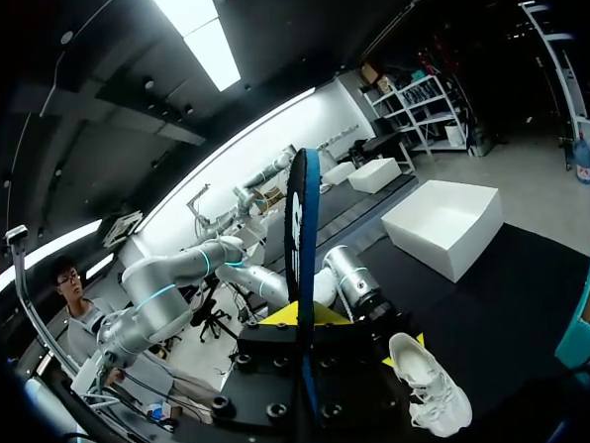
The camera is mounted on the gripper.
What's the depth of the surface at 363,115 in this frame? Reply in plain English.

4.29 metres.

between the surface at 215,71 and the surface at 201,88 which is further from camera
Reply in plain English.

I'd go with the surface at 201,88.

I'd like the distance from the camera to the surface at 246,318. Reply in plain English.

About 1.91 metres.

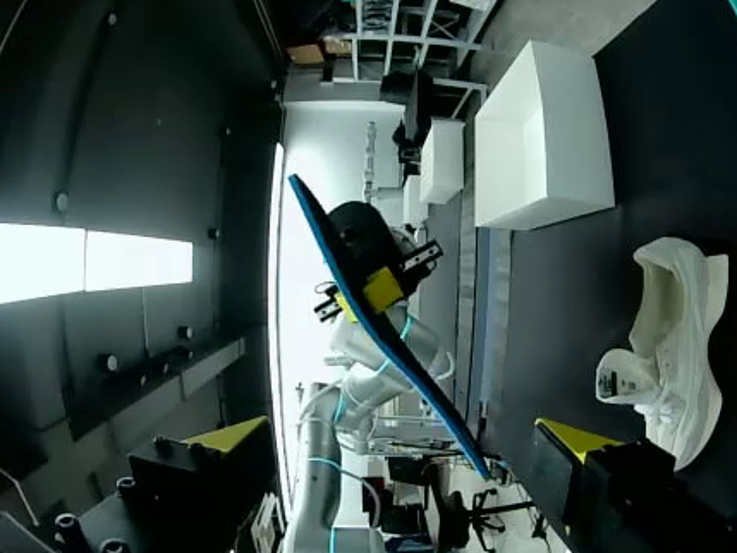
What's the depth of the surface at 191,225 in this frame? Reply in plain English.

4.08 metres.

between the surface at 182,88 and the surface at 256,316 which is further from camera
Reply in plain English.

I'd go with the surface at 256,316.

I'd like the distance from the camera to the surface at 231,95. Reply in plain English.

About 4.67 metres.

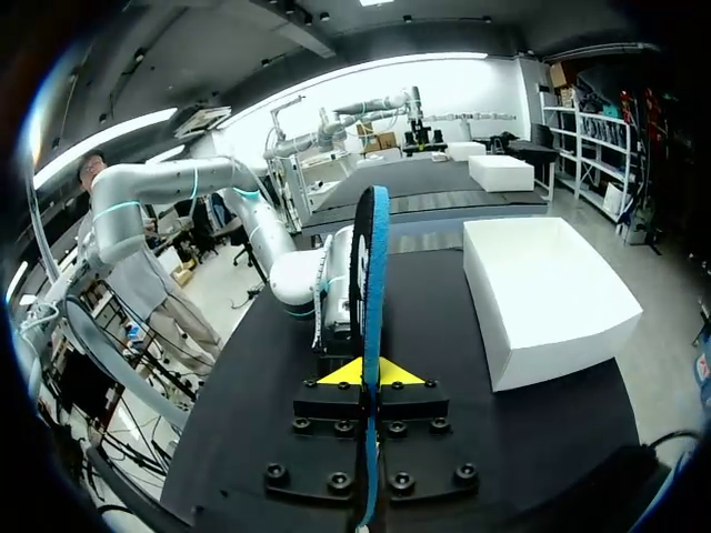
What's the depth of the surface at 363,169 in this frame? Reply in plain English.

2.20 metres.

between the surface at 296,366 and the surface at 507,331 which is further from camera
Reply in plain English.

I'd go with the surface at 296,366.

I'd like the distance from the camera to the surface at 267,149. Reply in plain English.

About 1.52 metres.

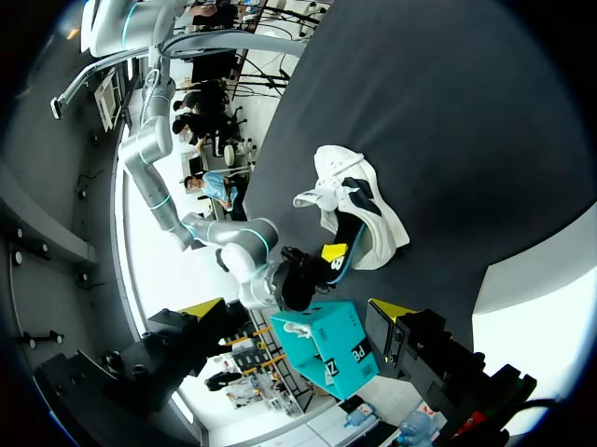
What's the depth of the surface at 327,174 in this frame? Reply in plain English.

0.38 metres.

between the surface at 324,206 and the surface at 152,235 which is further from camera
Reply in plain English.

I'd go with the surface at 152,235.

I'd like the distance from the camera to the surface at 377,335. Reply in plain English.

About 0.08 metres.

